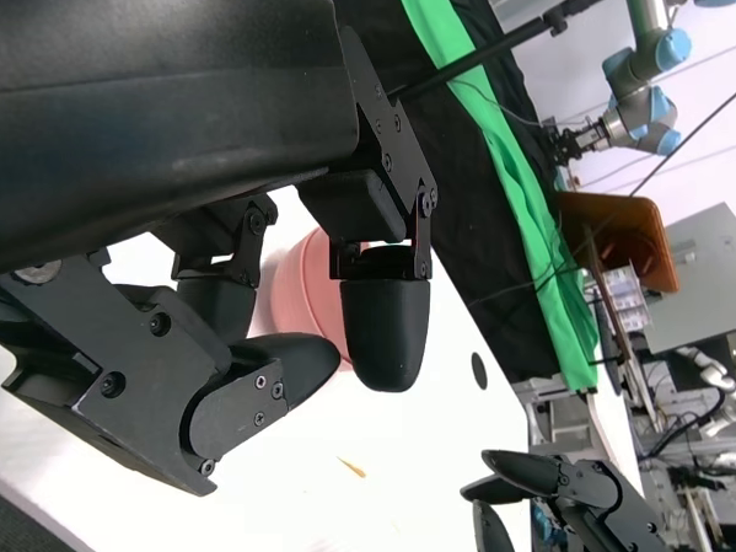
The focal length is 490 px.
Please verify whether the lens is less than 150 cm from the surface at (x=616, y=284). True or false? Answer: True.
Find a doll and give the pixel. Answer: This photo doesn't show any doll.
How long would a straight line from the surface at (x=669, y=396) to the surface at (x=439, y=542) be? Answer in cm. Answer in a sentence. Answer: The segment joining the surface at (x=669, y=396) and the surface at (x=439, y=542) has a length of 282.1 cm.
